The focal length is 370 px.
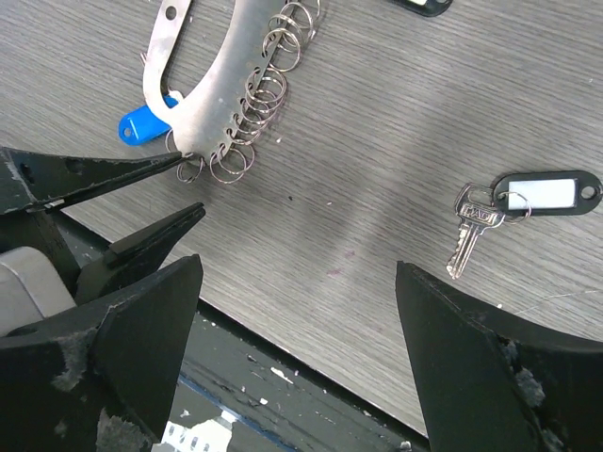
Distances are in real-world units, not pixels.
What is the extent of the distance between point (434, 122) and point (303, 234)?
0.323 ft

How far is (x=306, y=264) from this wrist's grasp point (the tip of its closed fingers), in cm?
8.5

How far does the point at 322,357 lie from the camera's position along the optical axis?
0.796ft

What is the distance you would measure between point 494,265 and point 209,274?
18.0cm

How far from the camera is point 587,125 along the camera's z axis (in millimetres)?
173

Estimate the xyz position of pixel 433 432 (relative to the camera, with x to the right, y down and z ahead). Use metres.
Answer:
(0.038, 0.061, 0.107)

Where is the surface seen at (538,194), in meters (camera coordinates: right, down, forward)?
(0.117, -0.015, 0.181)

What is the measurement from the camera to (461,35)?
7.18 inches

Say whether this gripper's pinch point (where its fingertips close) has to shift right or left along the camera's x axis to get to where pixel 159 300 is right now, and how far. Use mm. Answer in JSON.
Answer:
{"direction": "left", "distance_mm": 40}

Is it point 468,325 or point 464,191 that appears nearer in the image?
point 468,325

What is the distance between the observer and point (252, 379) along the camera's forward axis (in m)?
0.26

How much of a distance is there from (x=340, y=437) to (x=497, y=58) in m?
0.25

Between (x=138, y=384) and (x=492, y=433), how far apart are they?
0.281 feet

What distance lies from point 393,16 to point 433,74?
3.7cm

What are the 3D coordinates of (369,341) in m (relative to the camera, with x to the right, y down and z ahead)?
(0.042, 0.072, 0.230)

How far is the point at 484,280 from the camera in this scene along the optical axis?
0.20 metres

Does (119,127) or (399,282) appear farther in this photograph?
(119,127)

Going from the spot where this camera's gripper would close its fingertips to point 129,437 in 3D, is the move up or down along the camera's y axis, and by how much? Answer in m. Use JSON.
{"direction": "down", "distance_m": 0.036}

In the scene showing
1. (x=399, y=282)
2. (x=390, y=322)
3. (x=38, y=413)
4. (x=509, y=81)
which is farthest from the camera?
(x=390, y=322)

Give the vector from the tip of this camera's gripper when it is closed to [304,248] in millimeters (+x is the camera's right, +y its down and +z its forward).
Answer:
(4, -4, 83)

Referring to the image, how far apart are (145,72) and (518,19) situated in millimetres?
217

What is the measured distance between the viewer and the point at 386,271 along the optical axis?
0.715 ft

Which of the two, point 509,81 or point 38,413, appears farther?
point 509,81

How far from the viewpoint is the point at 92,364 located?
7.5cm

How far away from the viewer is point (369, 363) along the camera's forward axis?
233 mm

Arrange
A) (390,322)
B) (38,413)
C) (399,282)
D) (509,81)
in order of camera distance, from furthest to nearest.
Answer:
1. (390,322)
2. (509,81)
3. (399,282)
4. (38,413)

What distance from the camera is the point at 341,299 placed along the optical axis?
23.1 centimetres
